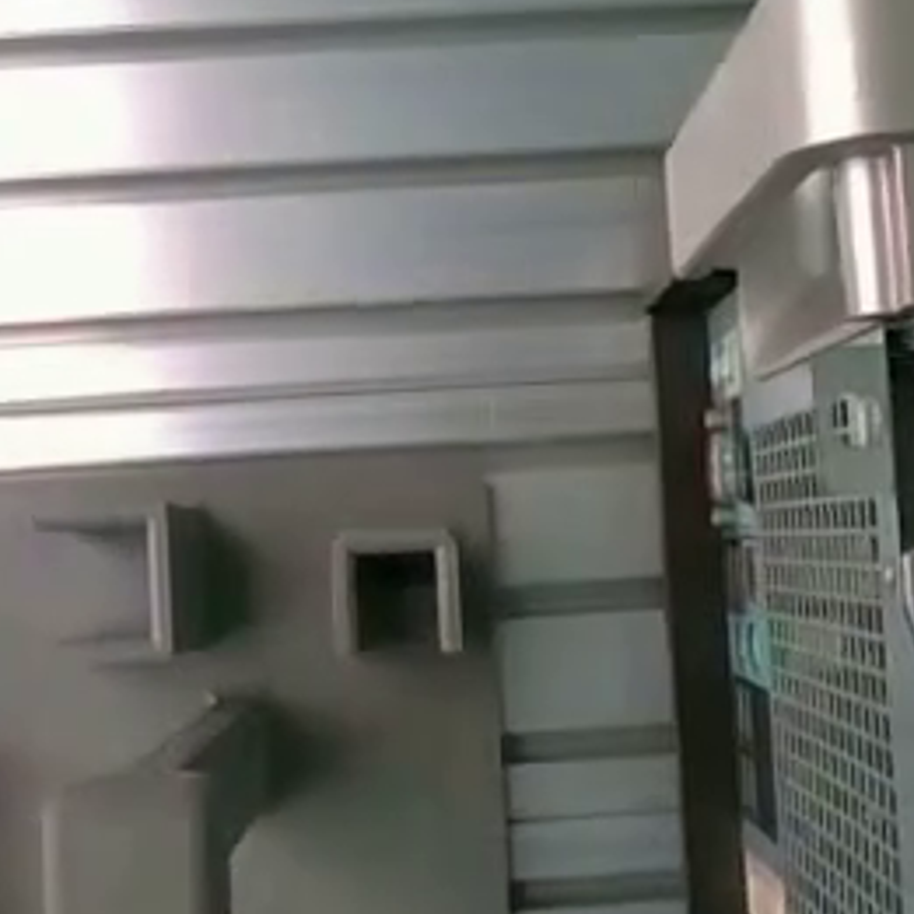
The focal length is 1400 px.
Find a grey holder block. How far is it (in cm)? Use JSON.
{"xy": [138, 842], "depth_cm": 23.1}
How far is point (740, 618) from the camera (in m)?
0.345
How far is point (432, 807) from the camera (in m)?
0.372
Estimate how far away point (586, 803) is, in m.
0.378
